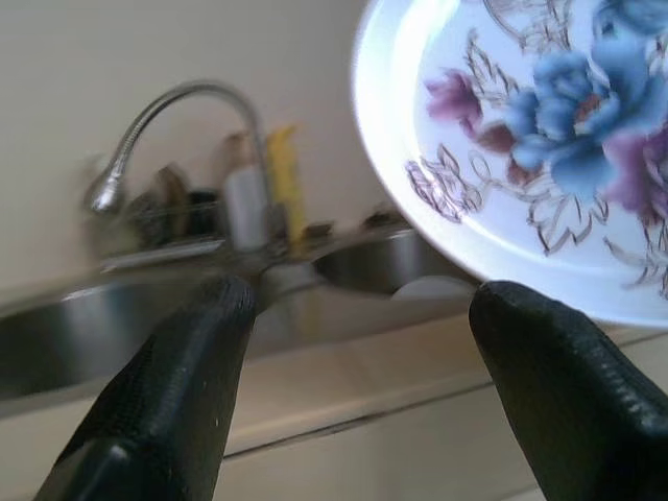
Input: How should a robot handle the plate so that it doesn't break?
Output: Grip its rim gently but securely.
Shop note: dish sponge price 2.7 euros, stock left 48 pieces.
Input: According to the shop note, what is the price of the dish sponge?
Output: The dish sponge costs 2.7 euros.
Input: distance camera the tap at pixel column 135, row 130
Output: 49.3 centimeters.
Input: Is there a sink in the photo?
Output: Yes, there is a metal sink in the background.
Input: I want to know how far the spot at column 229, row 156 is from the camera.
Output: 71.6 centimeters.
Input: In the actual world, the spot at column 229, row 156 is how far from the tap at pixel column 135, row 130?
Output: 22.9 centimeters.
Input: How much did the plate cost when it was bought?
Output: Can't tell from the photo.
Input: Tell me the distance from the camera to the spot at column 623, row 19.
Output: 16.7 centimeters.
